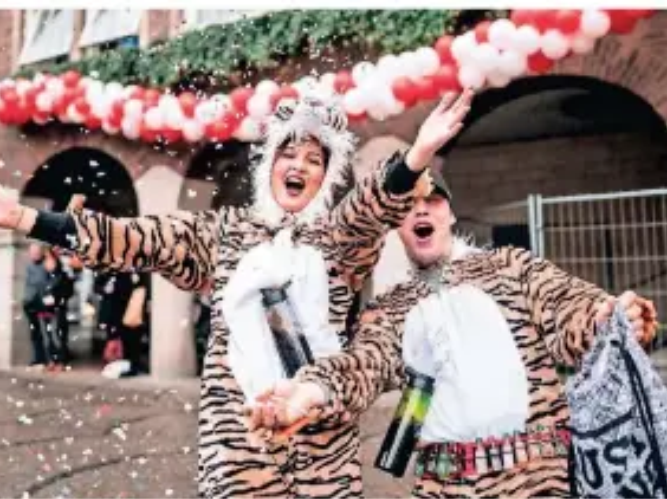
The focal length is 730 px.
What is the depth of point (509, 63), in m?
5.719
